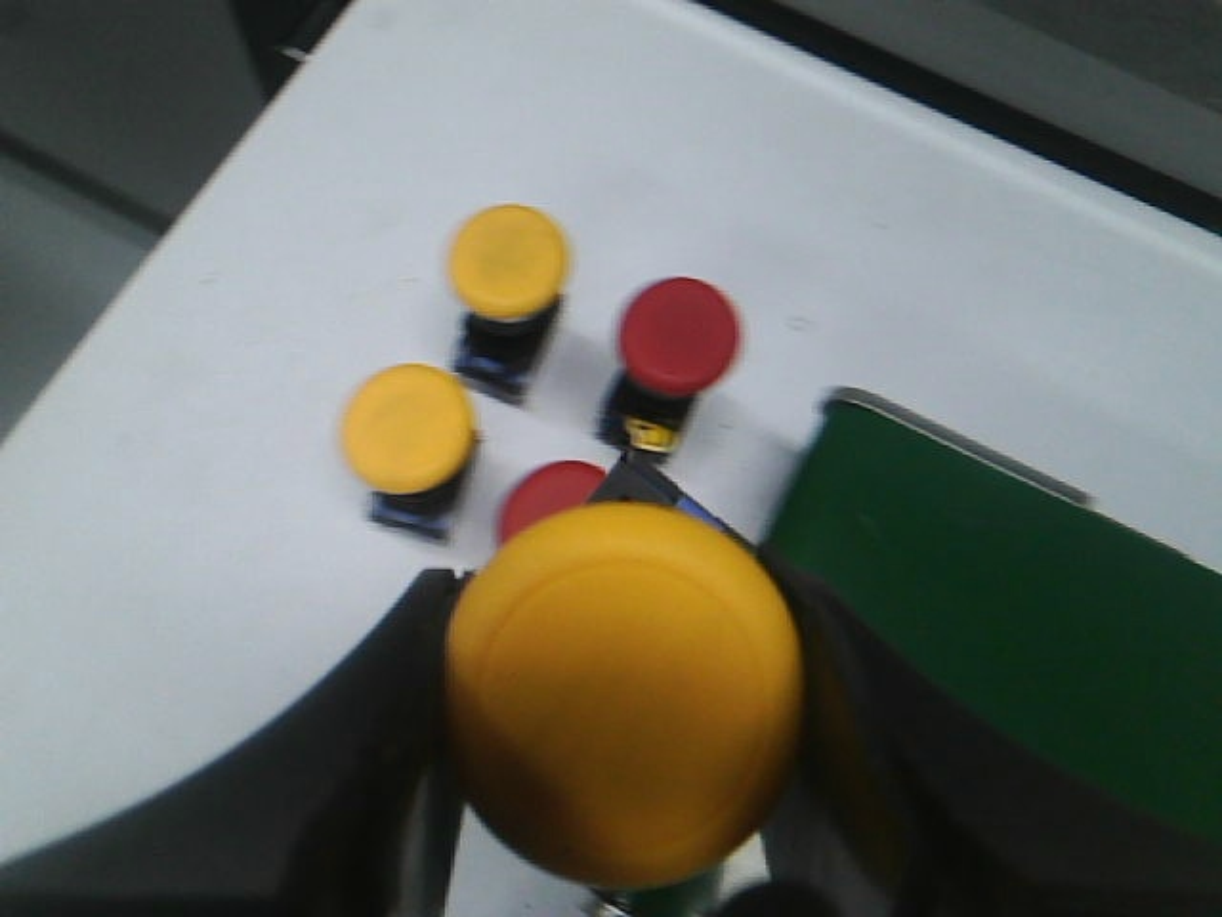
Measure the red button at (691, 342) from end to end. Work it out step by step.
Physical size: about 3.4 cm
Opposite edges: (627, 310), (731, 362)
Size in pixels = sqrt((731 - 627)^2 + (362 - 310)^2) = 116 px
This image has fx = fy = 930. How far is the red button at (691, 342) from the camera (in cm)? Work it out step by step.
Depth = focal length * physical size / size in pixels = 930 * 3.4 / 116 = 27.3 cm
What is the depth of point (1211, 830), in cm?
24.5
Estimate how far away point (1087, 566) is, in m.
0.266
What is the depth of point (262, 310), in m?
0.348
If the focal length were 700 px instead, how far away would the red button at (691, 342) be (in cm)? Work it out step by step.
Depth = focal length * physical size / size in pixels = 700 * 3.4 / 116 = 20.5 cm
